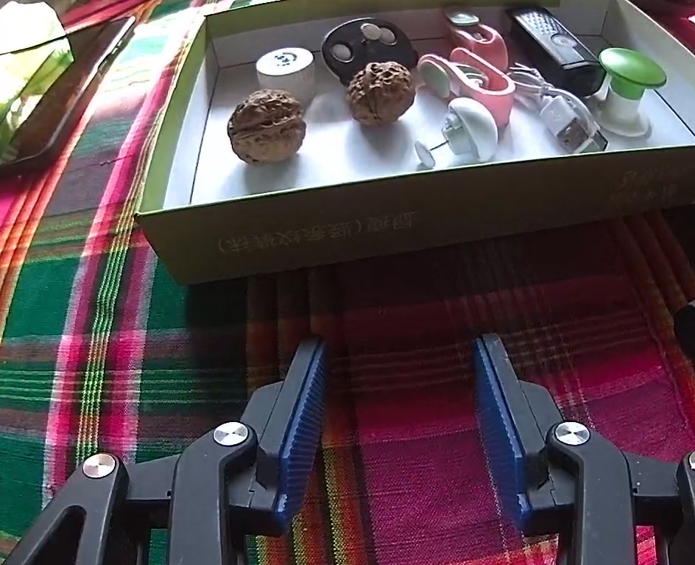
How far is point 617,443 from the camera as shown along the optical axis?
0.107 m

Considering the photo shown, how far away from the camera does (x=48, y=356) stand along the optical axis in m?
0.142

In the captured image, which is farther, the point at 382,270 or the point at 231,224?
the point at 382,270

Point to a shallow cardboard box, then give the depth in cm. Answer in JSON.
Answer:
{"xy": [440, 217], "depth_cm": 13.4}

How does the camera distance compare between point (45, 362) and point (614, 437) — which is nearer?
point (614, 437)

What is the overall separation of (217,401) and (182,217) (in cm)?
5.4

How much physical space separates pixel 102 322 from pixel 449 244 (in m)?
0.126

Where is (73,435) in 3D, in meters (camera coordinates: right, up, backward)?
(-0.091, -0.052, -0.125)

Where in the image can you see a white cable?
(565,107)

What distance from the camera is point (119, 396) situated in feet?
0.433

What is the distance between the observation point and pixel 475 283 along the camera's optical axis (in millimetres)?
142

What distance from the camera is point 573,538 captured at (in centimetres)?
5.4

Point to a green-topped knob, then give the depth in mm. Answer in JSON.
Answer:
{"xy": [629, 74], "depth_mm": 151}

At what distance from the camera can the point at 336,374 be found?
0.130 metres

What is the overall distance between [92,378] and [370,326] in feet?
0.318

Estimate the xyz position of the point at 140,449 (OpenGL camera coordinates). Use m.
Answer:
(-0.063, -0.052, -0.122)

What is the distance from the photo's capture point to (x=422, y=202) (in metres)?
0.128

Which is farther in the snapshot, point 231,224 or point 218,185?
point 218,185

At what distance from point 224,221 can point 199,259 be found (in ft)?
0.065

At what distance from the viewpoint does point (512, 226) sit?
14.3 cm
